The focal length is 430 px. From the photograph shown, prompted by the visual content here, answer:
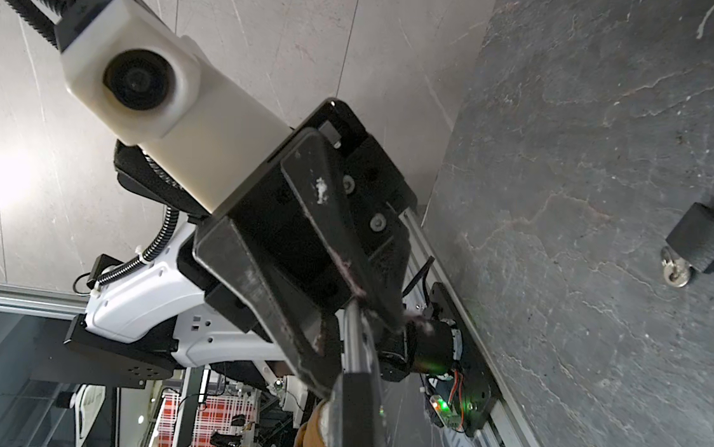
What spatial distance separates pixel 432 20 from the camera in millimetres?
673

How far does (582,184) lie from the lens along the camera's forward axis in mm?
374

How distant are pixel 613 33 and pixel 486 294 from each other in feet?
0.88

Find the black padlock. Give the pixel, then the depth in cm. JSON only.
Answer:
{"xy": [354, 441], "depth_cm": 8.5}

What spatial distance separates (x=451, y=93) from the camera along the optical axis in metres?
0.72

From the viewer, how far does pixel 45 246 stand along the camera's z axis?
2.408 feet

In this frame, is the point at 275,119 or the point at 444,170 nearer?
the point at 275,119

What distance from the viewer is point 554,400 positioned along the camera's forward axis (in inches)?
14.16

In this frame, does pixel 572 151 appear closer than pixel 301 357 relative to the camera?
No

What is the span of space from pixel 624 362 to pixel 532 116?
0.26 metres

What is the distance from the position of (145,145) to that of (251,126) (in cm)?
3.9

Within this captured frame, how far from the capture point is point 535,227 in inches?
16.81

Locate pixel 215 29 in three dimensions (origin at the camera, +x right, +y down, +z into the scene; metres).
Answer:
(-0.211, -0.268, 0.641)

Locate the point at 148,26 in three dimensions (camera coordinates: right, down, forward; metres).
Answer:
(-0.064, -0.057, 0.133)

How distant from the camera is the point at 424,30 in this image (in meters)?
0.68

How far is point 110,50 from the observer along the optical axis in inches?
5.18

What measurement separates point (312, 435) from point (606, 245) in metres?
0.62

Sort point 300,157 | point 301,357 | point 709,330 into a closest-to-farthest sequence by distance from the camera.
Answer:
point 301,357 < point 300,157 < point 709,330
